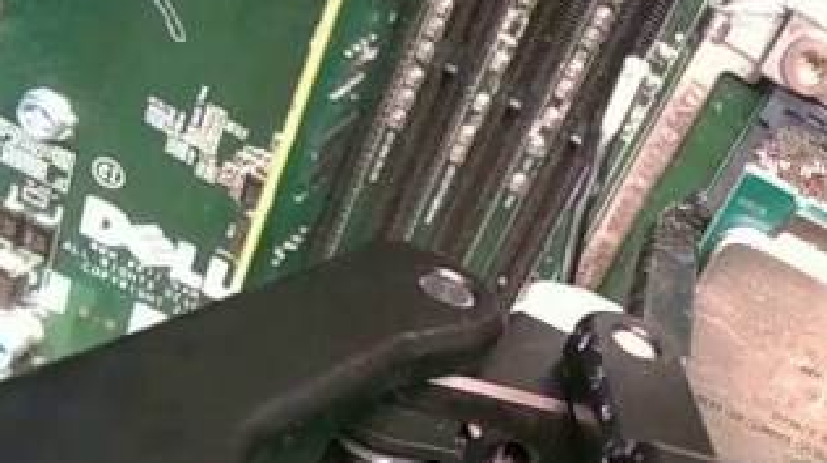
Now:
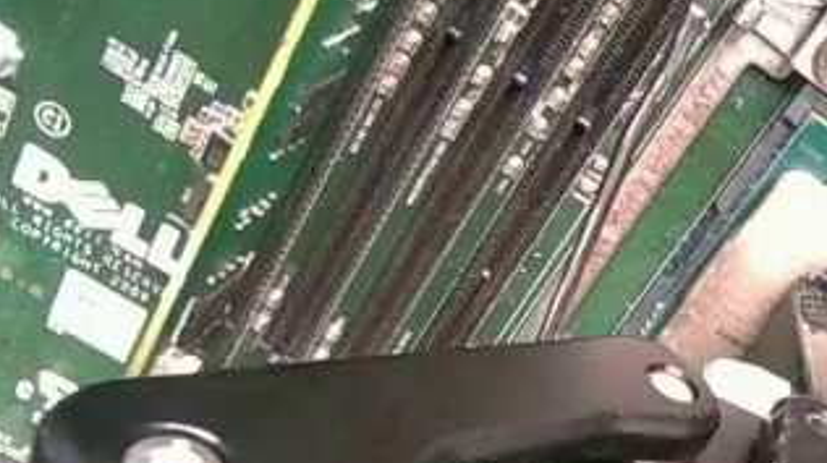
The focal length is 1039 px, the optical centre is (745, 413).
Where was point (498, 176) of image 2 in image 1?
[505, 193]
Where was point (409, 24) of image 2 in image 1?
[411, 62]
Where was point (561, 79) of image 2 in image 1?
[553, 100]
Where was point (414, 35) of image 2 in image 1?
[416, 71]
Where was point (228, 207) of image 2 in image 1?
[265, 245]
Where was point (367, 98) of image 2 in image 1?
[380, 131]
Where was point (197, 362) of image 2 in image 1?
hidden
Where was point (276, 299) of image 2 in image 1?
hidden
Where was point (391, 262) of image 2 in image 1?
hidden
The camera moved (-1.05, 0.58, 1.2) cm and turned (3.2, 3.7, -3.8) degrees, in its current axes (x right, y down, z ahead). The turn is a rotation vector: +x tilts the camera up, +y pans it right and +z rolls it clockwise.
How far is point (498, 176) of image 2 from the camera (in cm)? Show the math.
Match in image 1: (505, 193)
Lens distortion: small
Corrected for the turn = (505, 193) rotated by (-3.2, -3.7, 3.8) degrees = (450, 232)
Disparity in y = 232 - 176 = 56 px
Pixels from centre = 232 - 413 = -181 px
Depth = (focal length * move down - pixels from centre * move ahead) / disparity = (1039 * 0.58 - (-181) * 1.2) / 56 = (602.62 - (-217.2)) / 56 = 819.82 / 56 = 14.6 cm
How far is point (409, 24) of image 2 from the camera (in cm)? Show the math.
Match in image 1: (411, 62)
Lens distortion: small
Corrected for the turn = (411, 62) rotated by (-3.2, -3.7, 3.8) degrees = (365, 95)
Disparity in y = 95 - 24 = 71 px
Pixels from centre = 95 - 413 = -318 px
Depth = (focal length * move down - pixels from centre * move ahead) / disparity = (1039 * 0.58 - (-318) * 1.2) / 71 = (602.62 - (-381.6)) / 71 = 984.22 / 71 = 13.9 cm
